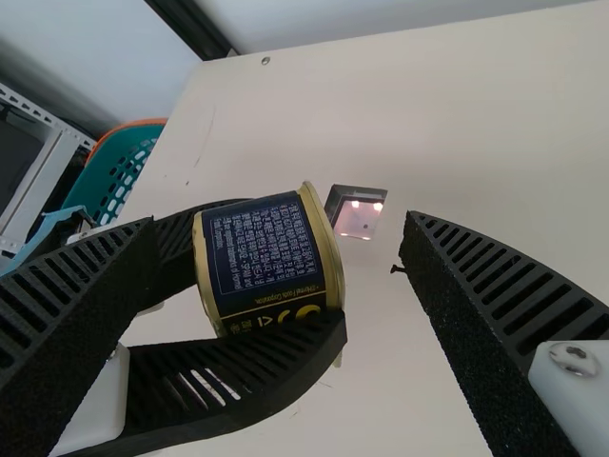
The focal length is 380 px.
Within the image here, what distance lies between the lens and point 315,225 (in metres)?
0.133

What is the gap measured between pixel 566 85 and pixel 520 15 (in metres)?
0.099

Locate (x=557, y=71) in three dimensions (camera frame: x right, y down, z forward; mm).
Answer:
(211, -131, 309)

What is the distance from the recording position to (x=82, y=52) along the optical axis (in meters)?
0.862

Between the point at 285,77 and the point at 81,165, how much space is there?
3.495 feet

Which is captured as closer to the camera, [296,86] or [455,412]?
[455,412]

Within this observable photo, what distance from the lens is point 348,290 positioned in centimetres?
32.9

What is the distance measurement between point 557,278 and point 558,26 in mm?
353

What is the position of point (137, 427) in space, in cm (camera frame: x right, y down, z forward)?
(-5.6, 6.6, 12.3)

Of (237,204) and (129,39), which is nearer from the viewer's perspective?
(237,204)

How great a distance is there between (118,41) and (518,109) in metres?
0.761

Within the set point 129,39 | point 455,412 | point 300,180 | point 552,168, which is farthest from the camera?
point 129,39

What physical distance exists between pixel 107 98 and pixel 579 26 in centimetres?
113.8

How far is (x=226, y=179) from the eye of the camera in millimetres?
474

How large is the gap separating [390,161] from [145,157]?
2.184ft

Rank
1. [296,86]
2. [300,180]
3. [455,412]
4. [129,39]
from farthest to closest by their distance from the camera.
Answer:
[129,39], [296,86], [300,180], [455,412]

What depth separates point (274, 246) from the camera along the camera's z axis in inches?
5.14

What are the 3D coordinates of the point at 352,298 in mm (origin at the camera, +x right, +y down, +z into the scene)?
(41, 61, 325)

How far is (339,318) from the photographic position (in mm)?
138

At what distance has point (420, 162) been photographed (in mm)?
343

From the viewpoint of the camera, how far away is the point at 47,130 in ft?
3.848

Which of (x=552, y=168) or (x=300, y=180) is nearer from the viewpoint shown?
(x=552, y=168)

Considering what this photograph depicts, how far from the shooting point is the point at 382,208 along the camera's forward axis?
0.345m
